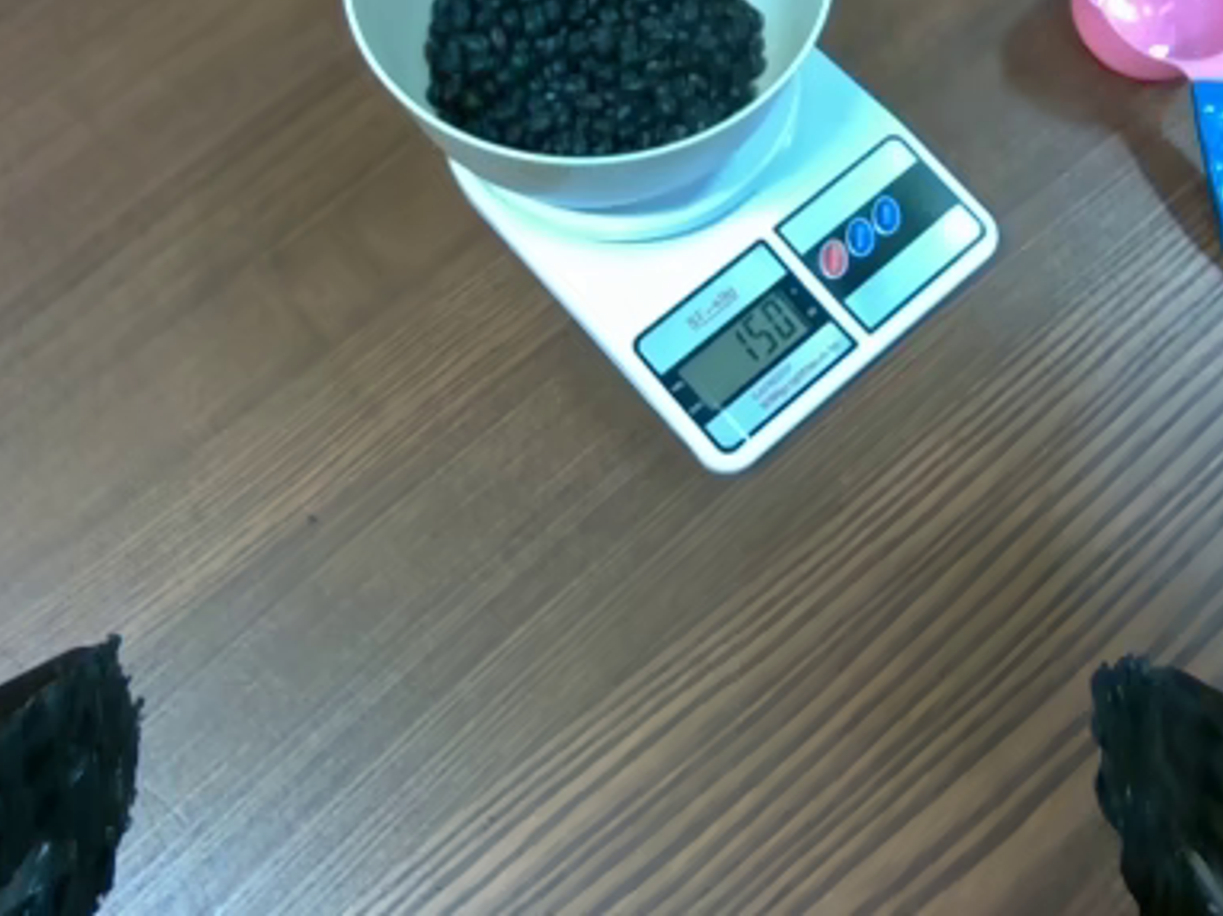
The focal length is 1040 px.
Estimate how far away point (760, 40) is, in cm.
40.2
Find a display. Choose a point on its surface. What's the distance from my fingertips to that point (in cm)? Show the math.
Where the fingertips would meet: pixel (630, 710), depth ≈ 9.5 cm
Display: pixel (769, 328), depth ≈ 39.2 cm
Forward = object depth - fingertip depth = 39.2 - 9.5 = 29.7 cm
Right of the fingertips ≈ 4.9 cm
Down from the fingertips ≈ -3.9 cm
Distance = sqrt(forward^2 + right^2 + down^2) = sqrt(29.7^2 + 4.9^2 + (-3.9)^2) = 30.4 cm
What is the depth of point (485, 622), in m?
0.374
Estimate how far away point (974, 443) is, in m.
0.395
